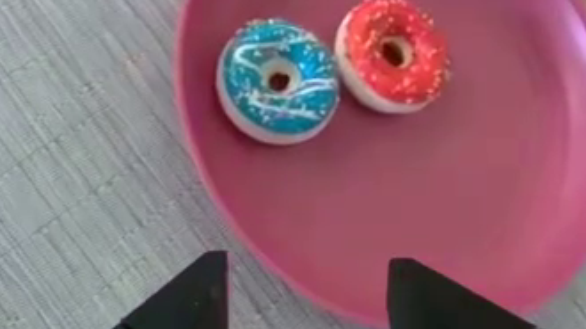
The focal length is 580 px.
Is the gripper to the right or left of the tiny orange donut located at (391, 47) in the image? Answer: left
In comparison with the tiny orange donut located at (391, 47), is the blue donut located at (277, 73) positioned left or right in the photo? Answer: left
